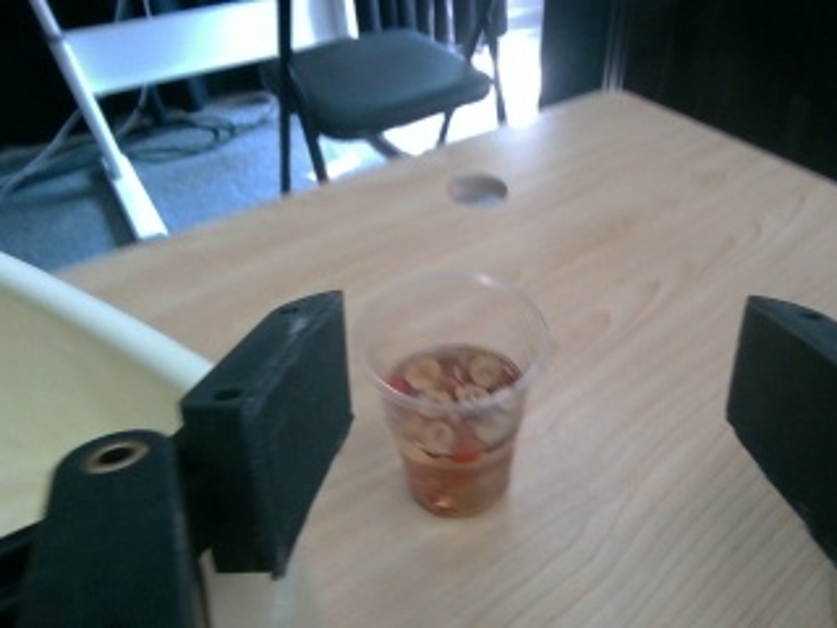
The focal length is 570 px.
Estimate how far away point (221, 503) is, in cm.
6.7
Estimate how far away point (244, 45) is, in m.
1.61
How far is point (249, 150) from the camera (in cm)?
175.0
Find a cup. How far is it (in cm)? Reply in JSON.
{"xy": [453, 328], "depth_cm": 24.8}
